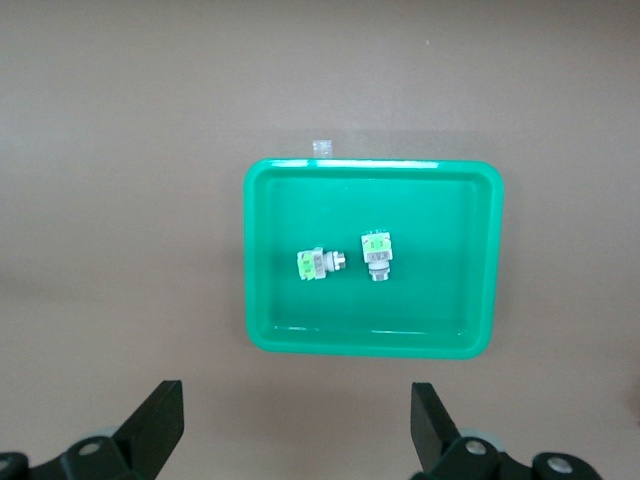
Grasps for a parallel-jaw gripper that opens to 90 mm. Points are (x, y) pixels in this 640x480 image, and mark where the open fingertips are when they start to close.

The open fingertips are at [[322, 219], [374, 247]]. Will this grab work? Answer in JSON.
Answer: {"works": false, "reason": "finger_hits_object"}

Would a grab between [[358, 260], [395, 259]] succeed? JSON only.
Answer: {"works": true}

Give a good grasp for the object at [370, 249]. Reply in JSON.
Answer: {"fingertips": [[357, 258], [397, 253]]}

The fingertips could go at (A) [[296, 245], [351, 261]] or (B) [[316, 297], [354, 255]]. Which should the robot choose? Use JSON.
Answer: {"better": "A", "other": "slips"}

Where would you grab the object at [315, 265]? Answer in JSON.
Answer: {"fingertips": [[319, 240], [325, 281]]}

